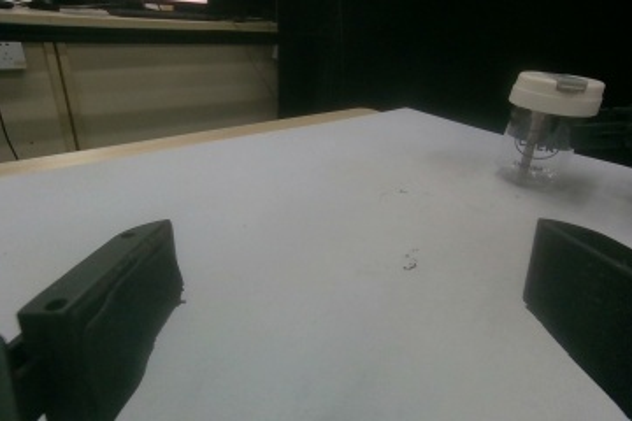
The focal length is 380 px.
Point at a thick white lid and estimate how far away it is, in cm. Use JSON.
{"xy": [555, 93], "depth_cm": 36.6}
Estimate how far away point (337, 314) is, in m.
0.226
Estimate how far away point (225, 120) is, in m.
1.766
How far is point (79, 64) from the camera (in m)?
1.273
